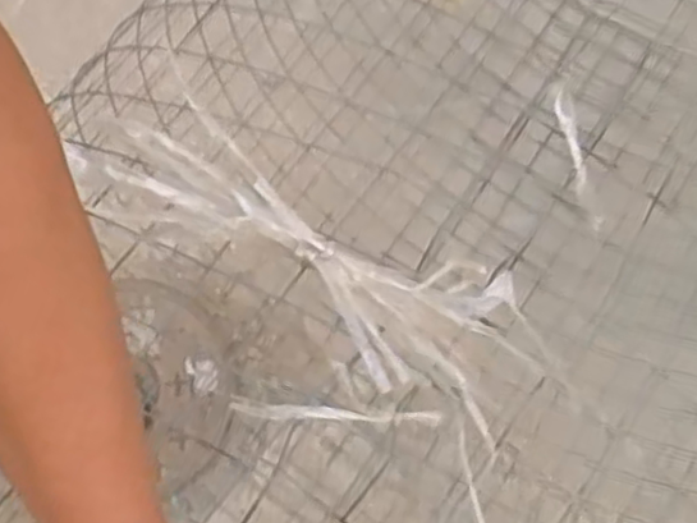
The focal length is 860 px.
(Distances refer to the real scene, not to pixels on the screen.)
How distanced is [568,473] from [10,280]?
93.7 cm

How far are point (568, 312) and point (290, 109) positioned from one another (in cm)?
47.0

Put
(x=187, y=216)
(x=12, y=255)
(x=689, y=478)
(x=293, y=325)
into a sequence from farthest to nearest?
(x=293, y=325), (x=689, y=478), (x=187, y=216), (x=12, y=255)

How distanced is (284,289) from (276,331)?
5.9cm

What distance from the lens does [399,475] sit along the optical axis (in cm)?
114.1

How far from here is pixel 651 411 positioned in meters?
1.084

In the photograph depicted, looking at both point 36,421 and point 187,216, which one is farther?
point 187,216

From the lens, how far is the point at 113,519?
0.326m

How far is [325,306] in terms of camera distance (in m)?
1.186

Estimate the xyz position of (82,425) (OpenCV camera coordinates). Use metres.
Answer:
(-0.098, 0.060, 0.311)

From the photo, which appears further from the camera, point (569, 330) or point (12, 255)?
point (569, 330)

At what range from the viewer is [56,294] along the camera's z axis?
0.296 m

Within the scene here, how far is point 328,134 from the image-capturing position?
1230 millimetres

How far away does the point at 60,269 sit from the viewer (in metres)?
0.296

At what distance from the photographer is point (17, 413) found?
305 mm

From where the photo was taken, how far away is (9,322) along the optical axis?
0.288 metres

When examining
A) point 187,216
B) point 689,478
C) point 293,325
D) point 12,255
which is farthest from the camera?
point 293,325

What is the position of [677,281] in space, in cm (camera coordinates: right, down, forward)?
(43.1, 2.7, 118.7)

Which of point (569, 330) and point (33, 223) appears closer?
point (33, 223)

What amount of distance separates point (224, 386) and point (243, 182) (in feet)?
2.157

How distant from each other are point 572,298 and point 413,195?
258 millimetres

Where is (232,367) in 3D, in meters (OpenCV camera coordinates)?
(-0.159, 0.145, 1.174)

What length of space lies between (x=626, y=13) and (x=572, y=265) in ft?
1.949
